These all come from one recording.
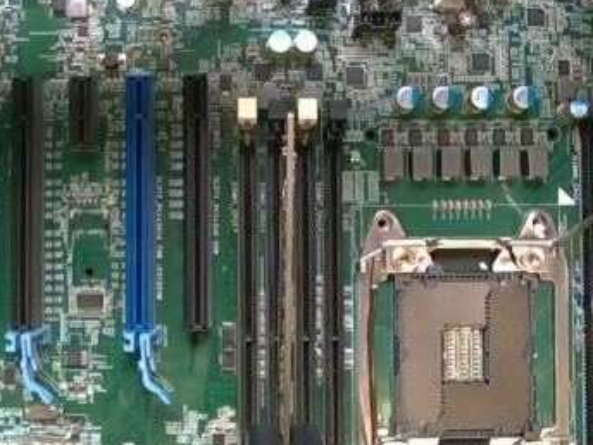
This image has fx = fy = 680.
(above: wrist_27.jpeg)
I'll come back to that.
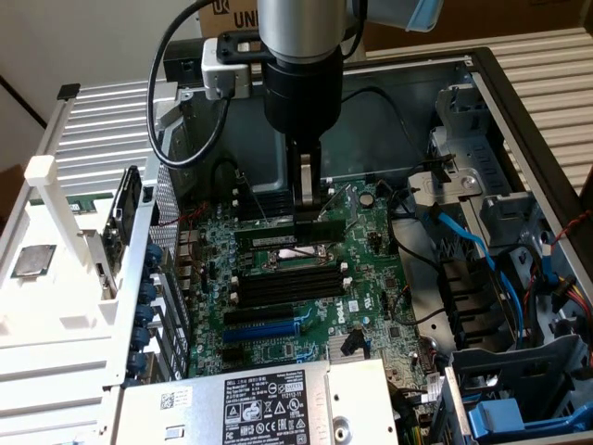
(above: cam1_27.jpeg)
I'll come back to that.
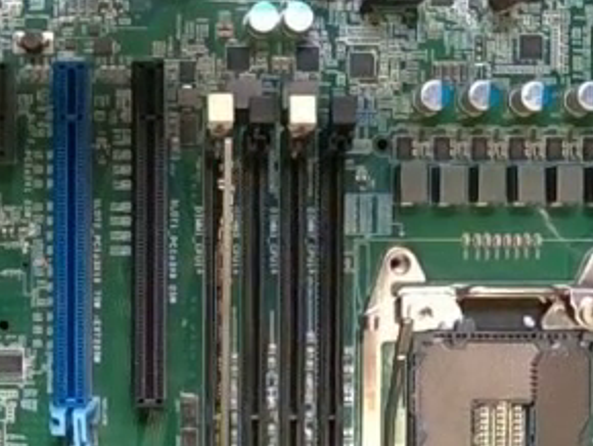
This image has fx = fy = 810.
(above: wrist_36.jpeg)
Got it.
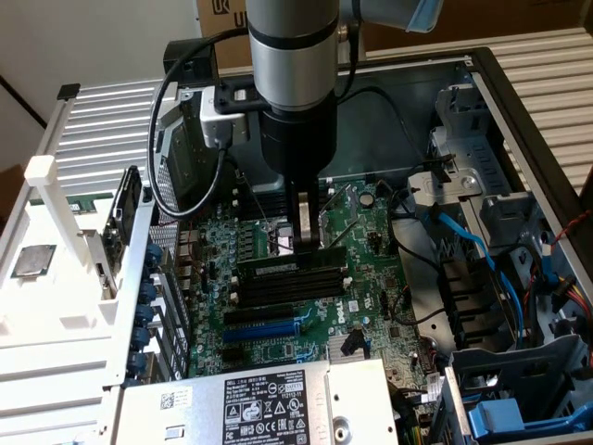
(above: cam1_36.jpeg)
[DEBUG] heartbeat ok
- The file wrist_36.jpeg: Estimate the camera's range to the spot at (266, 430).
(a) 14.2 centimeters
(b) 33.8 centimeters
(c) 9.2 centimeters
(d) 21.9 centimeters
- (d) 21.9 centimeters
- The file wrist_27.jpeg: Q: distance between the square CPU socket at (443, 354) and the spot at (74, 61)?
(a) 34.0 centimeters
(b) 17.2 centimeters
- (b) 17.2 centimeters
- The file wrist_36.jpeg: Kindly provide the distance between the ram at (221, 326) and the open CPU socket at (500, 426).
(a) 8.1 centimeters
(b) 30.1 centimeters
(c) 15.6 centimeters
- (a) 8.1 centimeters
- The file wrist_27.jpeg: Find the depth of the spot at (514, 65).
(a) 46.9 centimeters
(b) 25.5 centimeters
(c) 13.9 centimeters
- (b) 25.5 centimeters
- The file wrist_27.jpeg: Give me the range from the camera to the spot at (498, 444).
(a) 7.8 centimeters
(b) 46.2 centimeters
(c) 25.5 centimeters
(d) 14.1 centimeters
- (c) 25.5 centimeters
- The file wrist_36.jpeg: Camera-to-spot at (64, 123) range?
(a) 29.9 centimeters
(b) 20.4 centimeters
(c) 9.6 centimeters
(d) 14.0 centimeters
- (b) 20.4 centimeters
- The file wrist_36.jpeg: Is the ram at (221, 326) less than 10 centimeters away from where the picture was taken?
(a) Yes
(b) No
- (b) No
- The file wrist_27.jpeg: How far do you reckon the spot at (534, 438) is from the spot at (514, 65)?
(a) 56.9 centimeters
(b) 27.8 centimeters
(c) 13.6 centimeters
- (c) 13.6 centimeters
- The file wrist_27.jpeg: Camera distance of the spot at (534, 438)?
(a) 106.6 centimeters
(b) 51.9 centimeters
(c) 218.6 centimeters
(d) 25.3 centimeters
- (d) 25.3 centimeters
